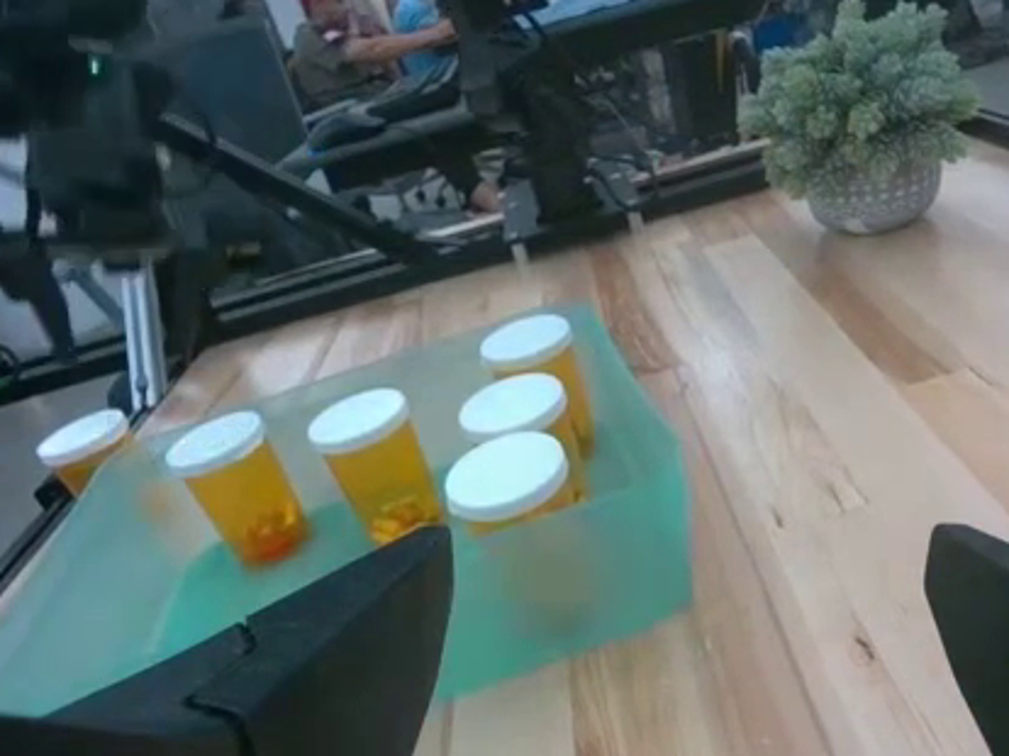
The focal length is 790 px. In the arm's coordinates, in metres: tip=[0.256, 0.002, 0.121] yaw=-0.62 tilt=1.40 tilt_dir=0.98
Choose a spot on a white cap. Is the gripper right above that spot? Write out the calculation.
White cap: at (508, 474)
Where the gripper would land: below the picture
Offset right in the picture ≈ -0.065 m
Offset up in the picture ≈ 0.143 m
Picture right, in the arm's axes = (cos(yaw), sin(yaw)) = (cos(-0.62), sin(-0.62)) = (0.814, -0.581)
Picture up, in the arm's axes = (-sin(yaw), cos(yaw)) = (0.581, 0.814)
Move = offset right * picture right + offset up * picture up = -0.065 * (0.814, -0.581) + 0.143 * (0.581, 0.814) = (0.030, 0.154) m
Target = tip + move = (0.256, 0.002) + (0.030, 0.154) = (0.286, 0.156) m
Length of the move = sqrt(0.030^2 + 0.154^2) = 0.157 m
Lined up (within 0.02 m)? 0.157 >= 0.02, so no
